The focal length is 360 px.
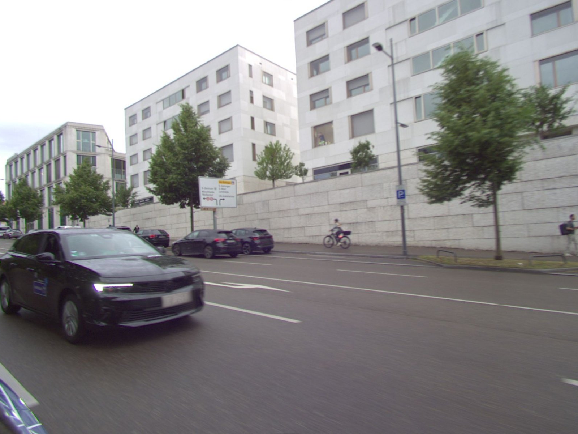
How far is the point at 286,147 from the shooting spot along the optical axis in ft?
119

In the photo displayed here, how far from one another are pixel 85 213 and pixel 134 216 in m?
6.60

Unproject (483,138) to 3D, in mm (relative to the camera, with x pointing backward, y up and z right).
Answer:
(-11870, 2527, 6438)

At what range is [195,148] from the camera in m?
24.7

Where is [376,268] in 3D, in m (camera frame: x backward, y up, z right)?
(-13.34, -1.87, 3.23)

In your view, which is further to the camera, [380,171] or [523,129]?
[380,171]

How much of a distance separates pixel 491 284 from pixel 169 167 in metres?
19.7

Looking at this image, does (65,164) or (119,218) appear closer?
(119,218)

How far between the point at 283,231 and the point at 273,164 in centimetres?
953

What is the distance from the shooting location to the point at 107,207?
3826 cm

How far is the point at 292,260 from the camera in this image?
1709 cm

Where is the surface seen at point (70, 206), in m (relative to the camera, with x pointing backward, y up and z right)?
(-35.72, 0.98, -21.54)

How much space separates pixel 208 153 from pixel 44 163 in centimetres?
5697

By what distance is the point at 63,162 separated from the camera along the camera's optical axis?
58.9 meters

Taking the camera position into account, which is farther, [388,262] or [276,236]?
[276,236]

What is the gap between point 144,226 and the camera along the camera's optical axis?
41682 millimetres

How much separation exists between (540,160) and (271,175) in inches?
916

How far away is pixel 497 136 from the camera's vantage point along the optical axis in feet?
37.4

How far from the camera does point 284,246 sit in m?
26.6

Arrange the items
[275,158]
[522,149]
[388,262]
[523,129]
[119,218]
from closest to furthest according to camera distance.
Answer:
[523,129]
[522,149]
[388,262]
[275,158]
[119,218]

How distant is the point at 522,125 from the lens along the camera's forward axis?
38.7 feet

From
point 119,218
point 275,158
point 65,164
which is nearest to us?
point 275,158

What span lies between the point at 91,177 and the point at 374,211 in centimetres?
3073
